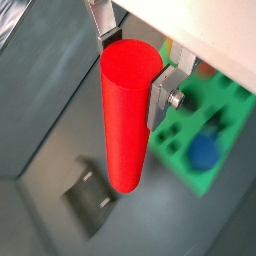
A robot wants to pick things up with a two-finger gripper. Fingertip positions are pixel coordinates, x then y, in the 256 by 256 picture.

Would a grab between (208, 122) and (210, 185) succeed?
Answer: Yes

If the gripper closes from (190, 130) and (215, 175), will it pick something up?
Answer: Yes

